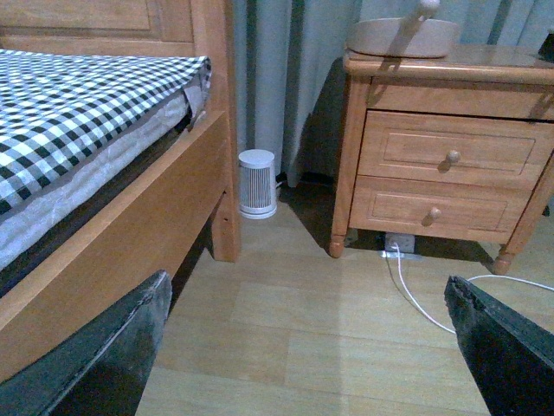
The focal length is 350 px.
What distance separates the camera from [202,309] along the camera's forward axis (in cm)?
76.8

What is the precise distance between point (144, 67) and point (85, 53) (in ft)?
0.72

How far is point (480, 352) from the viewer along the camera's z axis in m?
0.09

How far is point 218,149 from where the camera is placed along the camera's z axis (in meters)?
0.65

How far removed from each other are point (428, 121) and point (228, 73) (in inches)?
16.12

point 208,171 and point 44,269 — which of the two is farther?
point 208,171

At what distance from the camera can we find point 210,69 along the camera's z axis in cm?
63.5

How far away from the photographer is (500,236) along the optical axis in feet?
2.66

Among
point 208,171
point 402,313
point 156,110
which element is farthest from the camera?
point 402,313

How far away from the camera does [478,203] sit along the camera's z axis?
0.77 meters

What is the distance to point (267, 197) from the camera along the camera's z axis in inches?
40.37

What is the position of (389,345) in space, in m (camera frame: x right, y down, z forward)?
(0.229, 0.269, 0.699)

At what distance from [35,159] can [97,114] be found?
9.5 cm

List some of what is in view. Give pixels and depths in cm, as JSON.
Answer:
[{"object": "bed", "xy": [87, 104], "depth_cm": 33.5}, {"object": "small white heater", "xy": [257, 182], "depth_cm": 98.6}, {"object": "wooden floor", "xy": [329, 329], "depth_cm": 73.0}]

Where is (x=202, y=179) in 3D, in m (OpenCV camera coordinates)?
(-0.124, -0.055, 0.575)

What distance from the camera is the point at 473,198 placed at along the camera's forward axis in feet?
2.52

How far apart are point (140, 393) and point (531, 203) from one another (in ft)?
2.93

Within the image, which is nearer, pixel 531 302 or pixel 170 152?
pixel 170 152
